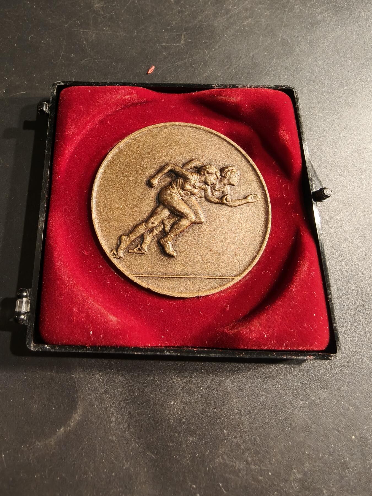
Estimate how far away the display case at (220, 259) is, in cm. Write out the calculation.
Edge pixels: (14, 313), (334, 313)
Actual span ≈ 11.0 cm
Apparent span = 334 − 14 = 320 px
Focal length ≈ 330 px
Distance from the camera = focal length × actual span ÷ apparent span = 330 × 11.0 ÷ 320 = 11.3 cm
